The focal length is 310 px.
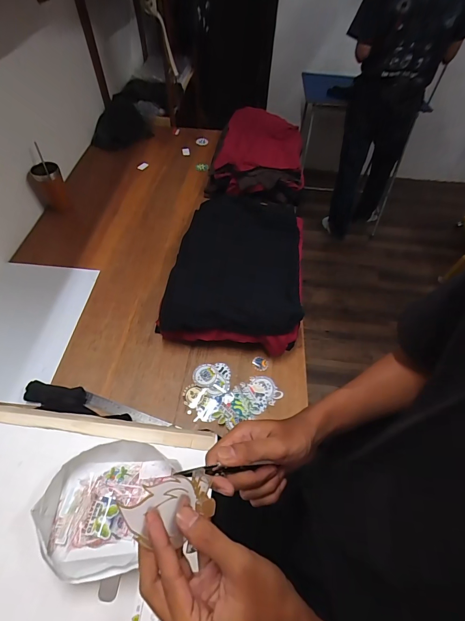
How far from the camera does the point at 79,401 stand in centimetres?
70.1

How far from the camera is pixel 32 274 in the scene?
943 millimetres

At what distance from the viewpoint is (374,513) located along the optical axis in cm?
37.8

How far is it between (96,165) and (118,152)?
143 mm

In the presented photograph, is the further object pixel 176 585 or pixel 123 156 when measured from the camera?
pixel 123 156

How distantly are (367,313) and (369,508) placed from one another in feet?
5.617

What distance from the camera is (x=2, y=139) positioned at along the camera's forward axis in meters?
0.976

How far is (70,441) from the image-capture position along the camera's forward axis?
1.686 ft

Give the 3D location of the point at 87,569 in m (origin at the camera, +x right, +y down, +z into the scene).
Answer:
(-0.181, 0.322, 0.390)

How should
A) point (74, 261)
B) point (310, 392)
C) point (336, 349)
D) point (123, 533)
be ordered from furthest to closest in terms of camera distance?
point (336, 349) → point (310, 392) → point (74, 261) → point (123, 533)

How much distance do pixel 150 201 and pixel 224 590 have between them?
116.1 cm

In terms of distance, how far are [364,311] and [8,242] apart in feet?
5.934

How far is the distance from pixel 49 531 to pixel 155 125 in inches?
61.40

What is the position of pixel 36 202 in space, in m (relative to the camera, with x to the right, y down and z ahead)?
(-0.656, -0.362, 1.049)

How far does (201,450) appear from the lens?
0.524m

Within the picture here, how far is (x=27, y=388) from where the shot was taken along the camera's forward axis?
71.2 centimetres

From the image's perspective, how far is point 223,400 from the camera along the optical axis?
74.2 centimetres

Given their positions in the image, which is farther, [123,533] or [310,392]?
[310,392]

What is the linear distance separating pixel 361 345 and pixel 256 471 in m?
1.613

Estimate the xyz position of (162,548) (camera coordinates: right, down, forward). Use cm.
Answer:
(-5.4, 18.4, 24.3)

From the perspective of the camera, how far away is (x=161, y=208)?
3.746ft

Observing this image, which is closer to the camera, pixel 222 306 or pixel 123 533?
pixel 123 533

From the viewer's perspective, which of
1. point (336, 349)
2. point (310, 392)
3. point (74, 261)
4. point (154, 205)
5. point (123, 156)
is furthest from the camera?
point (336, 349)
